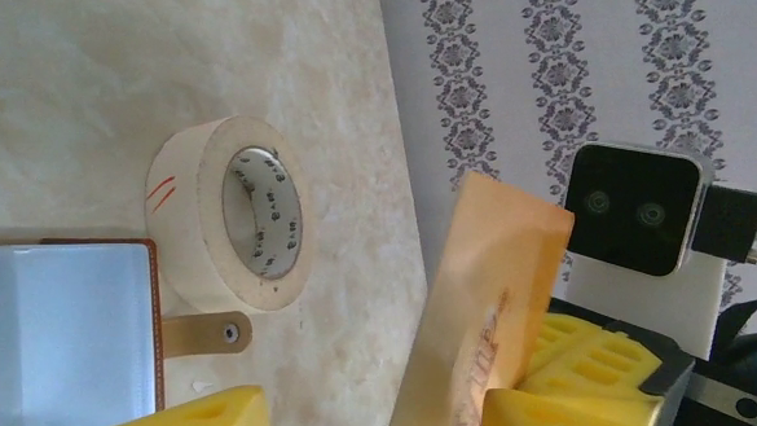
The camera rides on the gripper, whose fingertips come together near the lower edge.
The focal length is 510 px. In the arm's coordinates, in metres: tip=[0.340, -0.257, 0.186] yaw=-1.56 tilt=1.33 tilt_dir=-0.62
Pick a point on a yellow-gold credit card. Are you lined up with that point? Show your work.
Yellow-gold credit card: at (484, 326)
Going straight down, the gripper lands at: (375, 412)
Error right in the picture ≈ 0.009 m
Error up in the picture ≈ 0.016 m
Picture right, in the arm's axes = (cos(yaw), sin(yaw)) = (cos(-1.56), sin(-1.56)) = (0.011, -1.000)
Picture up, in the arm's axes = (-sin(yaw), cos(yaw)) = (1.000, 0.011)
Move = error right * picture right + error up * picture up = 0.009 * (0.011, -1.000) + 0.016 * (1.000, 0.011) = (0.016, -0.009) m
Goal = tip + move = (0.340, -0.257) + (0.016, -0.009) = (0.356, -0.266) m
Length of the move = sqrt(0.016^2 + (-0.009)^2) = 0.018 m
Lined up (within 0.02 m)? 0.018 < 0.02, so yes
